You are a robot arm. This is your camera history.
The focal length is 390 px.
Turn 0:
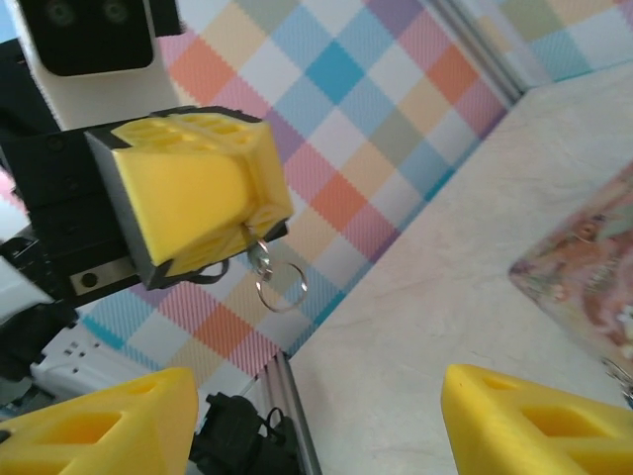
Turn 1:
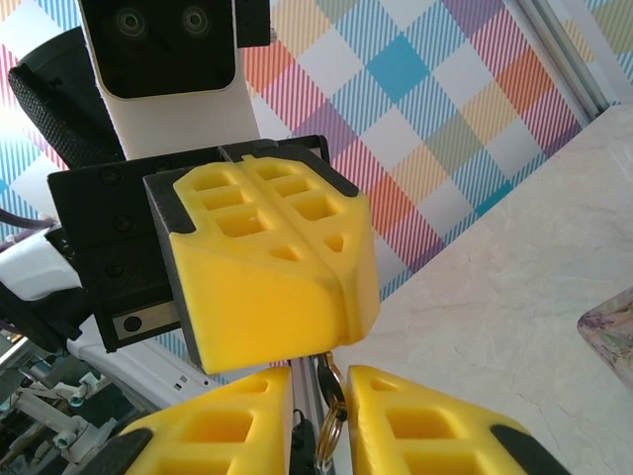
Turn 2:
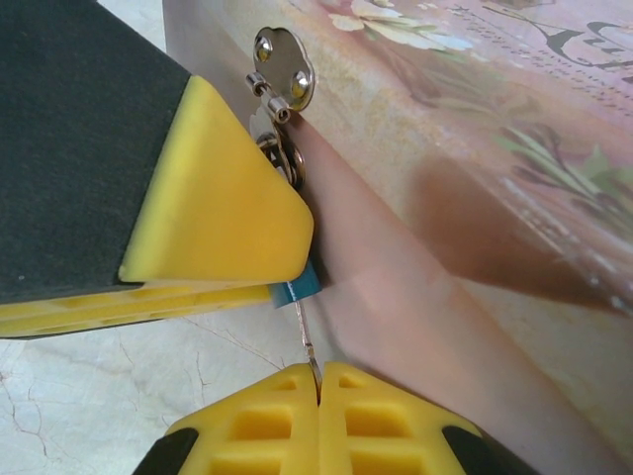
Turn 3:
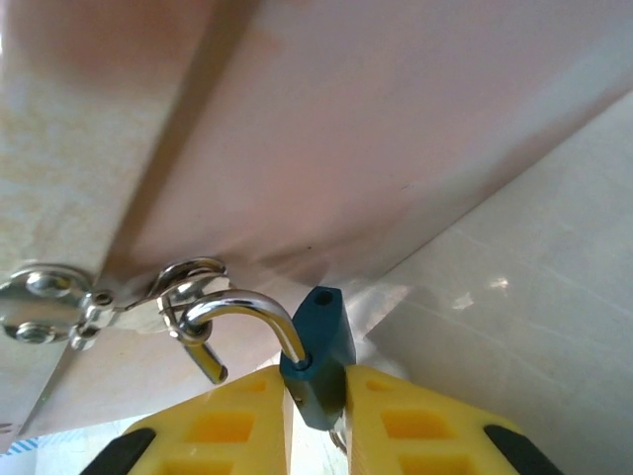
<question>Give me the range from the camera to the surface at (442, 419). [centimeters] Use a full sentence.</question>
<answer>The camera is separated from the surface at (442, 419) by 6.7 centimetres.</answer>
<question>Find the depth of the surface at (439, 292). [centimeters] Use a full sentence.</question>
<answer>Judging by eye, the surface at (439, 292) is 9.4 centimetres from the camera.</answer>
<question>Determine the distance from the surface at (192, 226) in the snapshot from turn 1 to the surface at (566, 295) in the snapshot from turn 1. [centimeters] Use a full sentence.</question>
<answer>The actual distance between the surface at (192, 226) in the snapshot from turn 1 and the surface at (566, 295) in the snapshot from turn 1 is close to 47.8 centimetres.</answer>
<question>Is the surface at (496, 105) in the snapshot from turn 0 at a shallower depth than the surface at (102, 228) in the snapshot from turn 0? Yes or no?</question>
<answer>No.</answer>
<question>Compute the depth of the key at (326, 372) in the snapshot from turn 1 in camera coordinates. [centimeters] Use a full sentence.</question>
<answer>Looking through the camera, the key at (326, 372) in the snapshot from turn 1 is about 9.3 centimetres away.</answer>
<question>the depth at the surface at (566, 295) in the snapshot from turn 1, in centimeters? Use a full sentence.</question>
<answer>The range from the camera to the surface at (566, 295) in the snapshot from turn 1 is 43.9 centimetres.</answer>
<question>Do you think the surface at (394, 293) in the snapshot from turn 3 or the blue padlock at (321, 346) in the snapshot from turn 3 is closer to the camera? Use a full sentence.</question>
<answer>Of the surface at (394, 293) in the snapshot from turn 3 and the blue padlock at (321, 346) in the snapshot from turn 3, nearest the camera position is the blue padlock at (321, 346) in the snapshot from turn 3.</answer>
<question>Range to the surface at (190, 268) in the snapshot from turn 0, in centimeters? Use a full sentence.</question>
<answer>The distance between the lens and the surface at (190, 268) in the snapshot from turn 0 is 13.3 centimetres.</answer>
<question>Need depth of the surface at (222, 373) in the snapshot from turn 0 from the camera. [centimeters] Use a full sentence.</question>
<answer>Relative to the camera, the surface at (222, 373) in the snapshot from turn 0 sits at a depth of 80.5 centimetres.</answer>
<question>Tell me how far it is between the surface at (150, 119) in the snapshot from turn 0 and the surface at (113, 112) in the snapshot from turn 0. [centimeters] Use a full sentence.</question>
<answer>Taking depth into account, the surface at (150, 119) in the snapshot from turn 0 and the surface at (113, 112) in the snapshot from turn 0 are 3.2 centimetres apart.</answer>
